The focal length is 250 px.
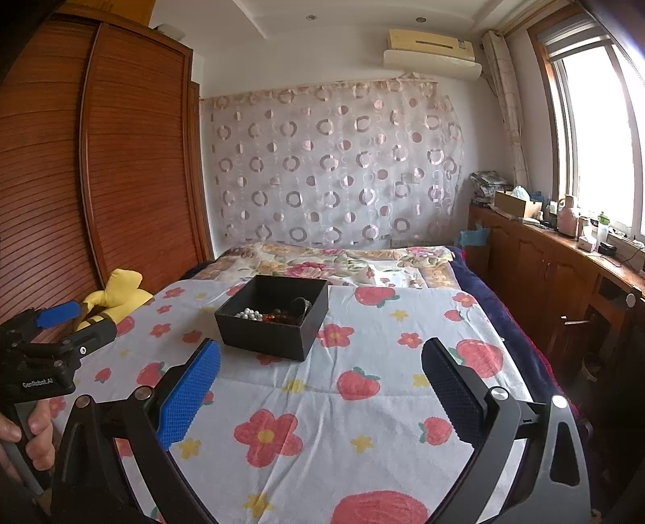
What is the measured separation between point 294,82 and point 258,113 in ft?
1.373

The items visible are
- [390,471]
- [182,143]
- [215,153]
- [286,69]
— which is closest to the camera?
[390,471]

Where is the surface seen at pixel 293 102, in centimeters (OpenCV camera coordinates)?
(-24.2, -144.0, 174.4)

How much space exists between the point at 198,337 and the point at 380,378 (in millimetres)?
271

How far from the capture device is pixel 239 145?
76.01 inches

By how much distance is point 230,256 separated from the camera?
4.540ft

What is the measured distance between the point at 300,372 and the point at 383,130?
2024mm

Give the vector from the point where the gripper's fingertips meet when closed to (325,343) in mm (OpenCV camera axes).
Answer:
(5, 60, 198)

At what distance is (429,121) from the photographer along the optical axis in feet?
5.405

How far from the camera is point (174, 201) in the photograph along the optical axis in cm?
109.0

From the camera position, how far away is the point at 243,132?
6.172 ft

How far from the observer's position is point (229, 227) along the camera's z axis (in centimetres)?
224.6

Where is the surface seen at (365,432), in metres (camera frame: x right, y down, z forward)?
(0.042, 0.151, 0.196)

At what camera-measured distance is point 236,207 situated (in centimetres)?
216.7

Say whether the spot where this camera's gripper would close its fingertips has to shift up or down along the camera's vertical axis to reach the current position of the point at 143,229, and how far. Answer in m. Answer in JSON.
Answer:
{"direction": "up", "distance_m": 0.226}

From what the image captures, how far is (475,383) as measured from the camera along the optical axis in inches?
2.63

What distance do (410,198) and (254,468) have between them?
210.8 cm

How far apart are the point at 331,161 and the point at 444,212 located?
1057 millimetres

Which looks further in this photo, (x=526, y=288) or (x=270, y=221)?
(x=270, y=221)

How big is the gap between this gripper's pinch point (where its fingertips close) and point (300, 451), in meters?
0.136

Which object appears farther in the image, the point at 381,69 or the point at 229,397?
the point at 381,69

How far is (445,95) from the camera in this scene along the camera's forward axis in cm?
152.7

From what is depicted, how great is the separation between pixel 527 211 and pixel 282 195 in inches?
75.83

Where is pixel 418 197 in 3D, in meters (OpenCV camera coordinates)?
(0.814, -0.631, 1.920)

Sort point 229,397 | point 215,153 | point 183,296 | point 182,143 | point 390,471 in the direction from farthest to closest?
point 215,153
point 182,143
point 183,296
point 229,397
point 390,471

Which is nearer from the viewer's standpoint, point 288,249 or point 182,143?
point 182,143

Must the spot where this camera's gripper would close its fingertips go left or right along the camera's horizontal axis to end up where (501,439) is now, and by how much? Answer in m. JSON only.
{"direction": "right", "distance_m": 0.046}
